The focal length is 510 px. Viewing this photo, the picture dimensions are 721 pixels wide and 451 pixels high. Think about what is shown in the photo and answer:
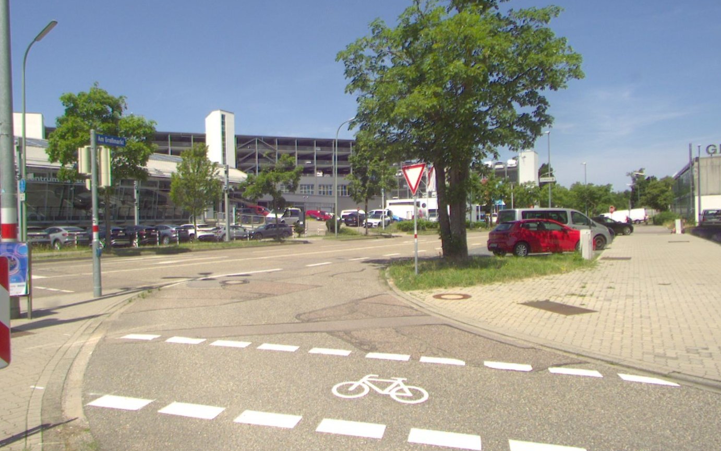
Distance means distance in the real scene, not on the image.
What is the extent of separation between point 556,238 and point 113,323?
16.8m

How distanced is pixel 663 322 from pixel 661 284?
165 inches

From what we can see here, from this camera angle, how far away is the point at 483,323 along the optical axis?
838 centimetres

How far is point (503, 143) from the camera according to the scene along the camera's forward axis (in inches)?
541

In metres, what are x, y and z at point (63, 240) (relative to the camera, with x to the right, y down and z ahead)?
(-17.72, 0.84, 28.99)

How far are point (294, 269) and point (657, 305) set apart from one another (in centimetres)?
1092

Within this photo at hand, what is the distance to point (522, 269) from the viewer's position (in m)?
14.4

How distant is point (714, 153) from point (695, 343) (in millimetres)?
65168

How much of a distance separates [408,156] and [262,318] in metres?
8.97

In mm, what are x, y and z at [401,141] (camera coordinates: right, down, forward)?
(1159, -2354, 15213)

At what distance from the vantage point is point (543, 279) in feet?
42.9

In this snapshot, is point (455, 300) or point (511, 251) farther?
point (511, 251)

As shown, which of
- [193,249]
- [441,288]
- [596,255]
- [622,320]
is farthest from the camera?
[193,249]

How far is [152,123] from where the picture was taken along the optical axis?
24.3m

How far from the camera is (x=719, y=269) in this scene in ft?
47.4

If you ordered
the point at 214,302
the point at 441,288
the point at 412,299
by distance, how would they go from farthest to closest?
the point at 441,288
the point at 412,299
the point at 214,302

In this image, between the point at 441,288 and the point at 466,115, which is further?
the point at 466,115

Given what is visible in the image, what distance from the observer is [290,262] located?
20357 millimetres

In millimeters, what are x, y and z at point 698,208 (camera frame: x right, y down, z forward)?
(37955, -1912, 62085)

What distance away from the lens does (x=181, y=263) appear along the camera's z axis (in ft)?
64.6

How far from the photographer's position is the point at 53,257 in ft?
70.5

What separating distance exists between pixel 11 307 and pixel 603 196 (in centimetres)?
7957
